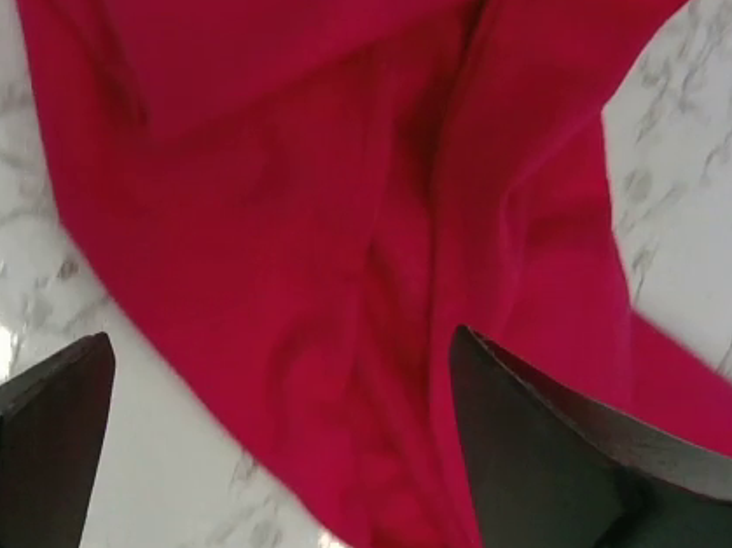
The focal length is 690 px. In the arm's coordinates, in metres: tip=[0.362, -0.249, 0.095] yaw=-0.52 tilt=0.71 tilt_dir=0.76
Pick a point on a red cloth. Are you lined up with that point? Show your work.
Red cloth: at (310, 142)
Where the gripper would land if it went straight down: (225, 278)
Offset right in the picture ≈ 0.026 m
Offset up in the picture ≈ 0.044 m
Picture right, in the arm's axes = (cos(yaw), sin(yaw)) = (cos(-0.52), sin(-0.52)) = (0.868, -0.497)
Picture up, in the arm's axes = (-sin(yaw), cos(yaw)) = (0.497, 0.868)
Move = offset right × picture right + offset up × picture up = 0.026 × (0.868, -0.497) + 0.044 × (0.497, 0.868) = (0.044, 0.025) m
Goal = tip + move = (0.362, -0.249) + (0.044, 0.025) = (0.406, -0.224) m
Length of the move = √(0.044² + 0.025²) = 0.051 m
Lined up (within 0.02 m)? 0.051 ≥ 0.02, so no
